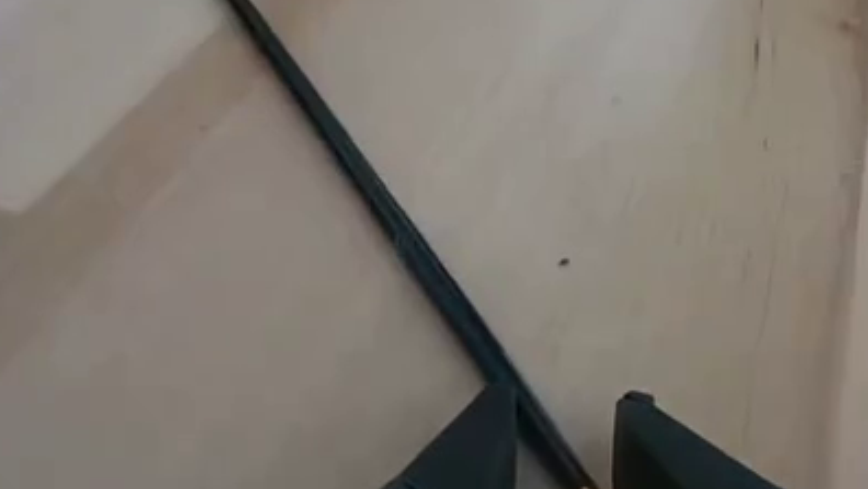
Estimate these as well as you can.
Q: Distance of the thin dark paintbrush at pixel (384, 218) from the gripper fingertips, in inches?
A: approx. 2.0 in
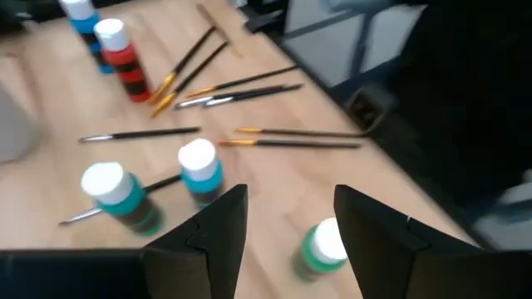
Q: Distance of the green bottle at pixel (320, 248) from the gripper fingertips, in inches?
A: approx. 3.0 in
